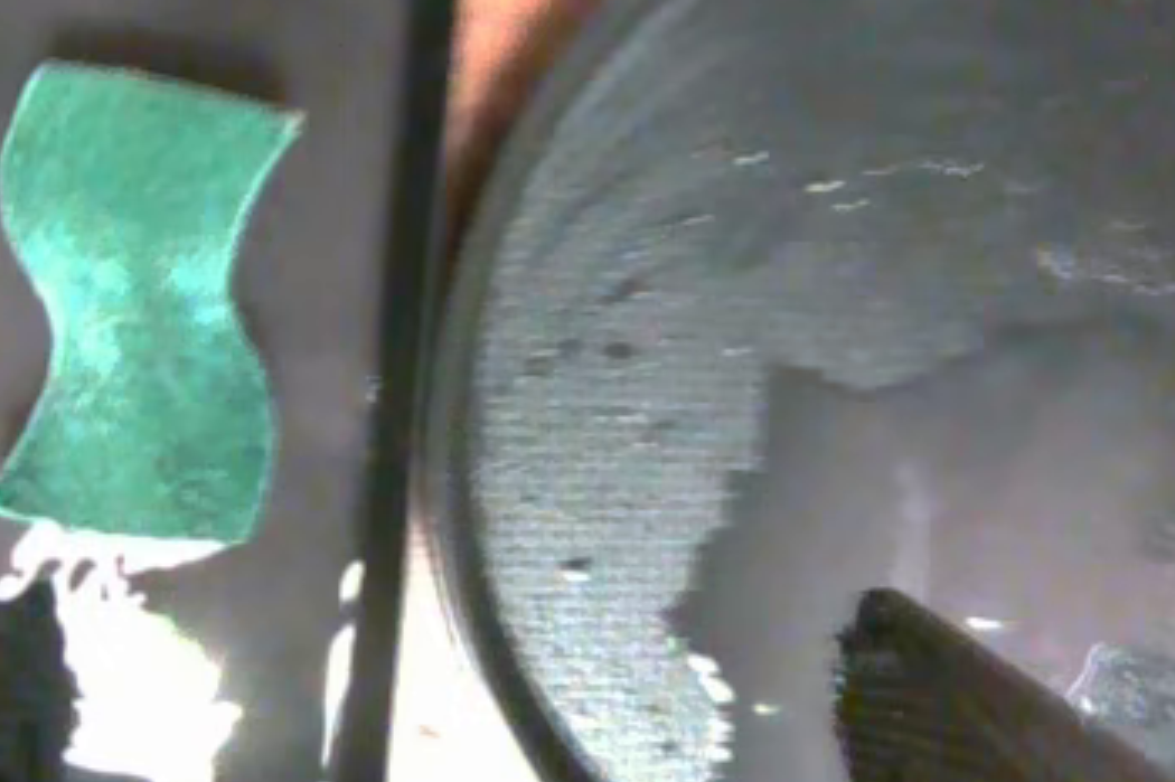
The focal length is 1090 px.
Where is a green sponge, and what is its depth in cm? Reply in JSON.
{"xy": [135, 156], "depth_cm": 27.4}
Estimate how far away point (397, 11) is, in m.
0.308
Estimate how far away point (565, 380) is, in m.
0.321
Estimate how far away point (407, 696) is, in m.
0.319
